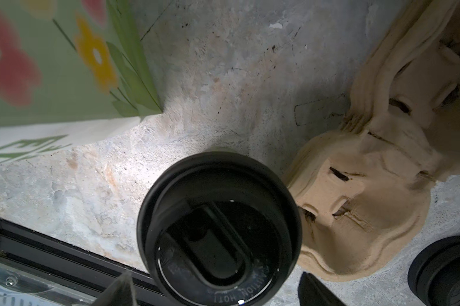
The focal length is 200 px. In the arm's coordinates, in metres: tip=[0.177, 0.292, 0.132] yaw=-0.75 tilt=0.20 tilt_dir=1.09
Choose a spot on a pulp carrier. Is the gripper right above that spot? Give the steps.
Pulp carrier: at (367, 169)
Going straight down, the gripper lands at: (213, 281)
Error right in the image ≈ 0.114 m
Error up in the image ≈ 0.035 m
Image right, in the arm's axes = (cos(yaw), sin(yaw)) = (cos(-0.75), sin(-0.75)) = (0.732, -0.682)
Image up, in the arm's axes = (-sin(yaw), cos(yaw)) = (0.682, 0.732)
Move = error right · image right + error up · image up = 0.114 · (0.732, -0.682) + 0.035 · (0.682, 0.732) = (0.107, -0.052) m
Target = tip + move = (0.177, 0.292) + (0.107, -0.052) = (0.284, 0.240) m
Distance to move = √(0.107² + (-0.052)²) = 0.119 m
Lined up (within 0.02 m)? 0.119 ≥ 0.02, so no
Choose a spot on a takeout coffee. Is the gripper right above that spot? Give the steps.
Takeout coffee: at (218, 224)
Going straight down, the gripper lands at: (213, 281)
Error right in the image ≈ 0.002 m
Error up in the image ≈ 0.029 m
Image right, in the arm's axes = (cos(yaw), sin(yaw)) = (cos(-0.75), sin(-0.75)) = (0.732, -0.682)
Image up, in the arm's axes = (-sin(yaw), cos(yaw)) = (0.682, 0.732)
Move = error right · image right + error up · image up = 0.002 · (0.732, -0.682) + 0.029 · (0.682, 0.732) = (0.021, 0.020) m
Target = tip + move = (0.177, 0.292) + (0.021, 0.020) = (0.198, 0.312) m
Distance to move = √(0.021² + 0.020²) = 0.029 m
Lined up (within 0.02 m)? 0.029 ≥ 0.02, so no
